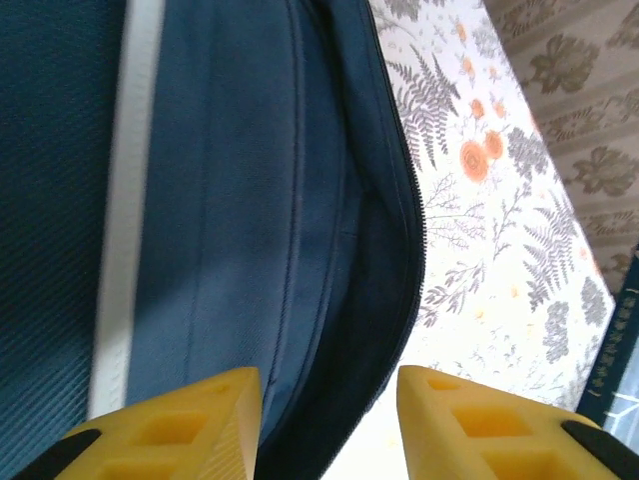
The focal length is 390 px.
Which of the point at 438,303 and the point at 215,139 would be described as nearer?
the point at 215,139

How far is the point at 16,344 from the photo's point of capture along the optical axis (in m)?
0.10

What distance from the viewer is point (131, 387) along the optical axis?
12.4 cm

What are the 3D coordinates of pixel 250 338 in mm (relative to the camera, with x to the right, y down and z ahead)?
(-28, 38, 151)

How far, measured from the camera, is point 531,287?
1.283 feet

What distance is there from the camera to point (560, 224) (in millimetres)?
437

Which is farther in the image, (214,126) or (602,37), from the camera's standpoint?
(602,37)

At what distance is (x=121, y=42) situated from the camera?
0.13 meters

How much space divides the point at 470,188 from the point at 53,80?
325 mm

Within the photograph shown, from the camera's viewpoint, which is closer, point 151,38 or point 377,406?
point 151,38

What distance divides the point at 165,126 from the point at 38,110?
0.116 ft

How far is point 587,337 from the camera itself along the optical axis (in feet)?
1.44

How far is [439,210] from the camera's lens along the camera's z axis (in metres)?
0.33

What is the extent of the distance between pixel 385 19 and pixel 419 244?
0.813 feet

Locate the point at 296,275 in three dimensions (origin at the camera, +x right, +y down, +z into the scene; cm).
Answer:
(-1.1, 1.4, 16.0)

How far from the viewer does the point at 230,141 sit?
14.4 centimetres

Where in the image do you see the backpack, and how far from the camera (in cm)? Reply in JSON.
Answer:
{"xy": [200, 199], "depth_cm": 13.8}

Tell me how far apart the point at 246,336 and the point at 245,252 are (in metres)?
0.03
